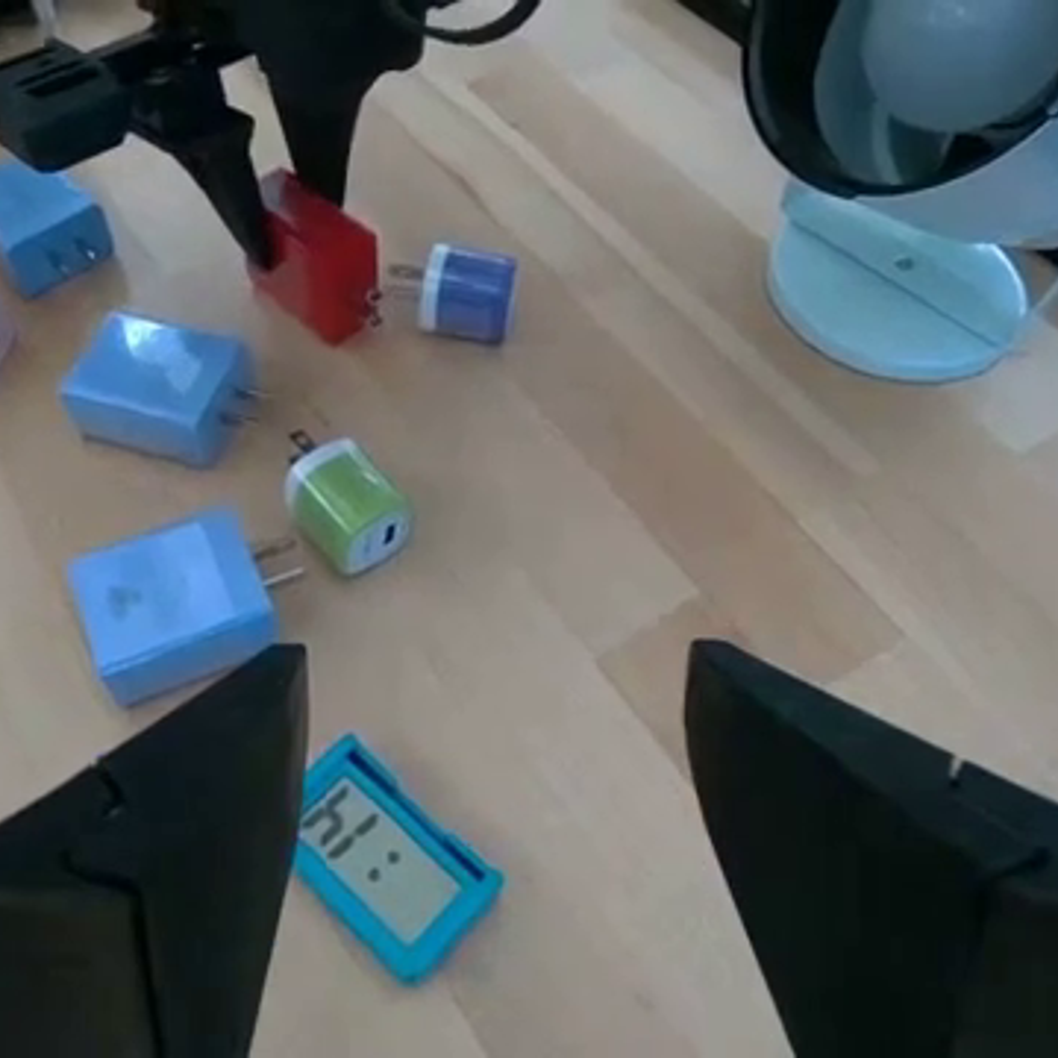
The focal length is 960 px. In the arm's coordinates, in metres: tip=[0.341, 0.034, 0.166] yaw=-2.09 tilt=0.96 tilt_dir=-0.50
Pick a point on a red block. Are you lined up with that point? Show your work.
Red block: pixel (324, 274)
Spot straight below the gripper: (475, 967)
Gap right in the picture ≈ -0.051 m
Gap up in the picture ≈ 0.242 m
Picture right, in the arm's axes = (cos(yaw), sin(yaw)) = (cos(-2.09), sin(-2.09)) = (-0.496, -0.868)
Picture up, in the arm's axes = (-sin(yaw), cos(yaw)) = (0.868, -0.496)
Move = gap right × picture right + gap up × picture up = -0.051 × (-0.496, -0.868) + 0.242 × (0.868, -0.496) = (0.235, -0.076) m
Goal = tip + move = (0.341, 0.034) + (0.235, -0.076) = (0.576, -0.042) m
Length of the move = √(0.235² + (-0.076)²) = 0.247 m
Lined up (within 0.02 m)? 0.247 ≥ 0.02, so no
